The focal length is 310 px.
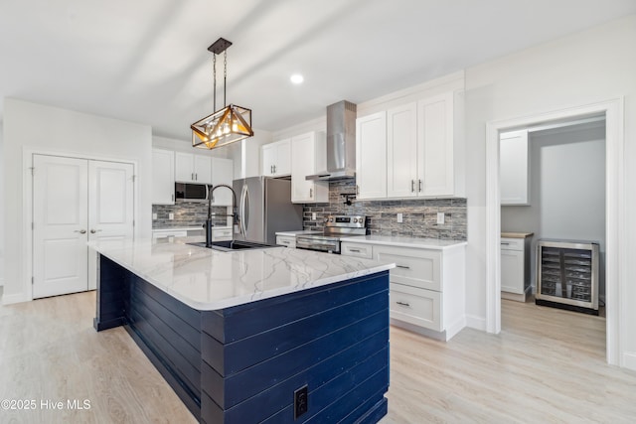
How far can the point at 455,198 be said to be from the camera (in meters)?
3.08

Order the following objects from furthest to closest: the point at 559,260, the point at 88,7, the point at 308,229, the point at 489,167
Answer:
the point at 308,229 > the point at 559,260 > the point at 489,167 > the point at 88,7

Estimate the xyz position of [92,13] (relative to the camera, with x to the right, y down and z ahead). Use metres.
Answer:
(-1.58, -1.39, 2.14)

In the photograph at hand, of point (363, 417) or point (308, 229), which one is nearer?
point (363, 417)

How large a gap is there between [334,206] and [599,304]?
11.0 feet

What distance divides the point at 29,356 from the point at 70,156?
2.82m

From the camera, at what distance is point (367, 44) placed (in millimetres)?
2559

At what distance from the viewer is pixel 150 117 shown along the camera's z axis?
446 centimetres

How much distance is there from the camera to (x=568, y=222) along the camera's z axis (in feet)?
13.2

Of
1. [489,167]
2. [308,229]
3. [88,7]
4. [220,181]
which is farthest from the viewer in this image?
[220,181]

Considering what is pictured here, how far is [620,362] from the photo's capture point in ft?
7.22

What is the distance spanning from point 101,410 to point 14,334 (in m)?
1.90

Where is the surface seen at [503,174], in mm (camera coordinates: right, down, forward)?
(2554, -520, 4219)

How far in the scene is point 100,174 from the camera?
441cm

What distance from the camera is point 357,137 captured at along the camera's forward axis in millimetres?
3635

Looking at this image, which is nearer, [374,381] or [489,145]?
[374,381]

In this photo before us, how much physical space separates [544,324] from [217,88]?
4.25 m

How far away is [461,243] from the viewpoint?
2.95 metres

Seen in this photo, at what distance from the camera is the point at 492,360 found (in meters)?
2.32

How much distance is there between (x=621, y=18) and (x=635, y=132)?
862mm

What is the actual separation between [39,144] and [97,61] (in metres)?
1.99

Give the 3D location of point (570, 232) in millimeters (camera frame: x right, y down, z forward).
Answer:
(3303, 273, 3998)

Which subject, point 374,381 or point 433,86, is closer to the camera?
point 374,381
